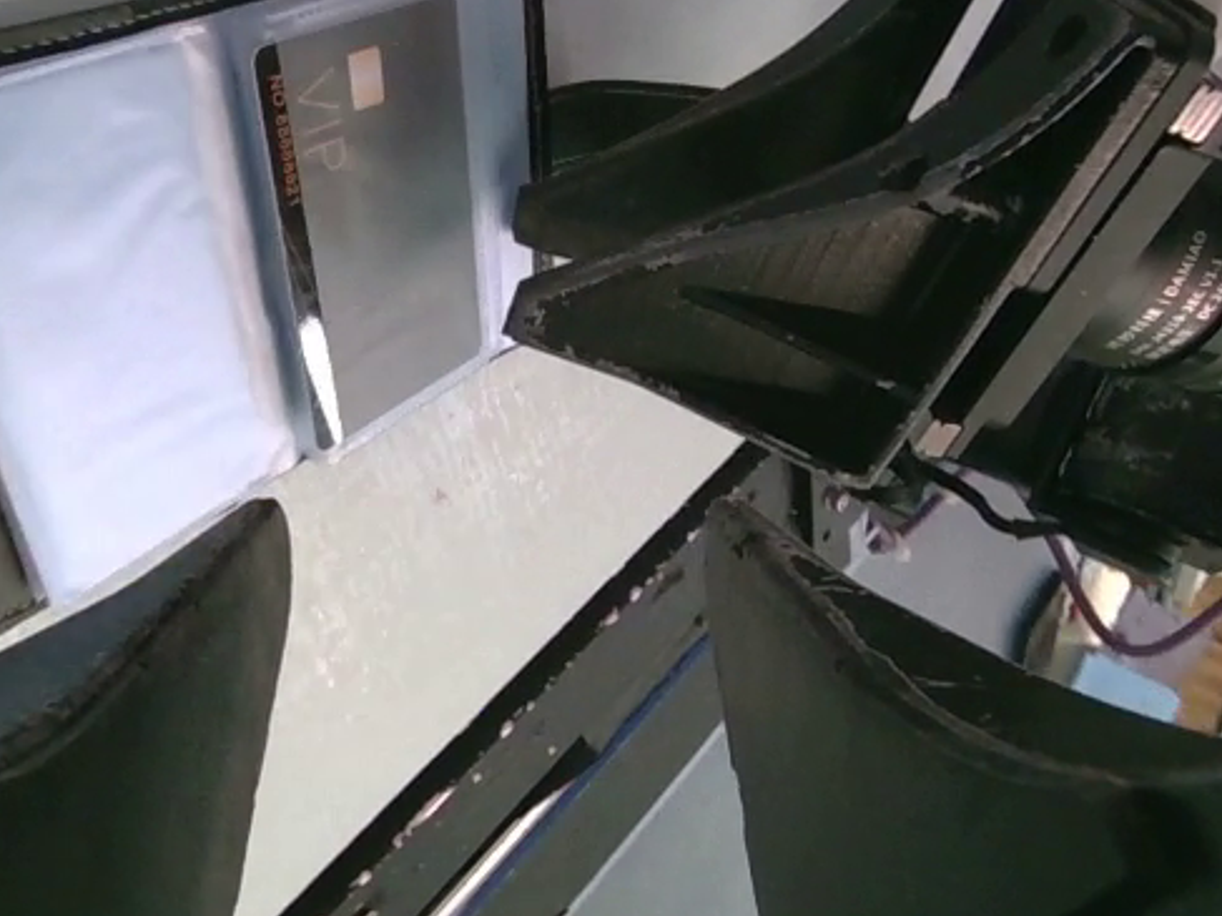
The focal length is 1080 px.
> If you push the card holder located at (66,299) toward the centre of the photo, on which side of it are you, right or left?
left
> Would turning the camera to the left make the grey credit card located at (355,84) drift toward the edge of the frame?
no
